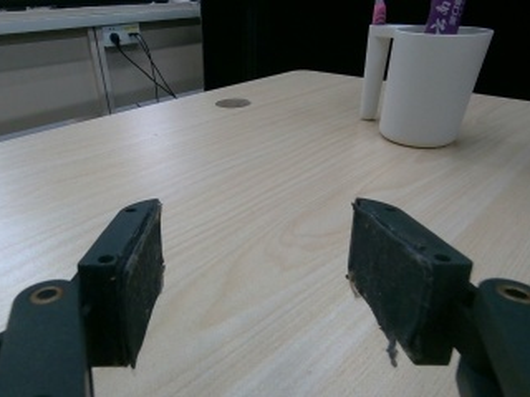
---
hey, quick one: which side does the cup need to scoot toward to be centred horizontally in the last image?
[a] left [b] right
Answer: a
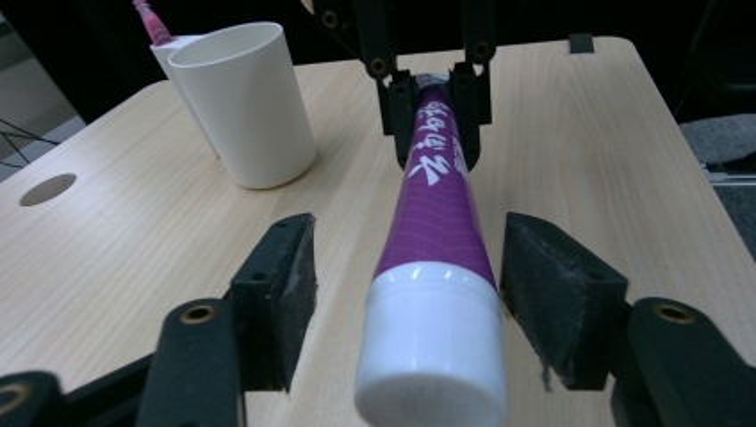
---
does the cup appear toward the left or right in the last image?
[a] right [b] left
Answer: b
